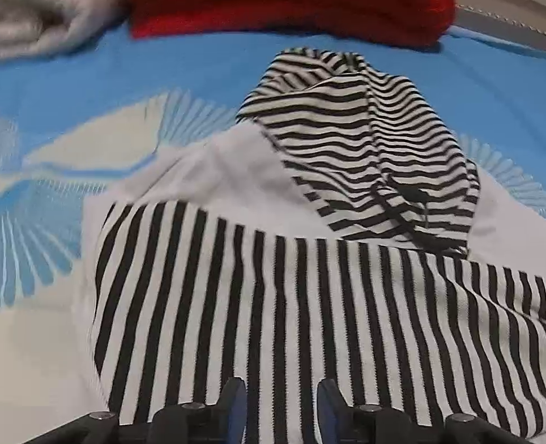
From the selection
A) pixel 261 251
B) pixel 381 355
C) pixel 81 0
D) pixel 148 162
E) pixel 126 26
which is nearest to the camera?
pixel 381 355

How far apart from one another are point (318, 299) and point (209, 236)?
0.282ft

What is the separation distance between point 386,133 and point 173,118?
23.1cm

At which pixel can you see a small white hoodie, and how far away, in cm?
(232, 173), 34.5 cm

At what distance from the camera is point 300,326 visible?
264mm

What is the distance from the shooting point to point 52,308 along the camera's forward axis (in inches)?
10.37

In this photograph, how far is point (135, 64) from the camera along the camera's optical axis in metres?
0.562

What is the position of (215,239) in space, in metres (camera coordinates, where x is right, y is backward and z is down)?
(-0.039, -0.289, 0.012)

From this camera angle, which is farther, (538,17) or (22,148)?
(538,17)

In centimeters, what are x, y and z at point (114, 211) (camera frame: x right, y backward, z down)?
(-11.7, -29.9, -1.0)

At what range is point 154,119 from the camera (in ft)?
1.442

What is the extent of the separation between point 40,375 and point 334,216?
249 mm

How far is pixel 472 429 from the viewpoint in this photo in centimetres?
7.9

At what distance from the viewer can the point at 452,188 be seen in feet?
1.211

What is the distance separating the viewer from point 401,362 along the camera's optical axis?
0.247 meters

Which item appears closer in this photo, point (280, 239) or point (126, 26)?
point (280, 239)

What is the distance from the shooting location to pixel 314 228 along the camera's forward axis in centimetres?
33.3

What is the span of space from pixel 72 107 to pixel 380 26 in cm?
52.4
